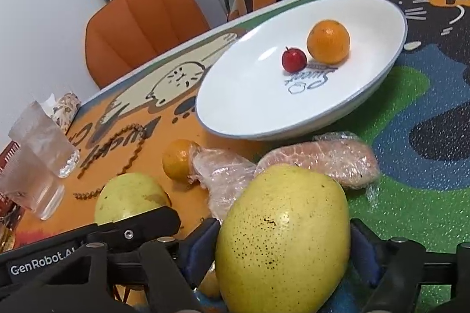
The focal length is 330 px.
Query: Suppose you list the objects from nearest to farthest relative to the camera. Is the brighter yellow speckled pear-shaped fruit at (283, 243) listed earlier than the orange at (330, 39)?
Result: yes
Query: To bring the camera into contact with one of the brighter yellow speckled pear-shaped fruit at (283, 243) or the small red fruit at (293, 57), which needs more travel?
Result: the small red fruit
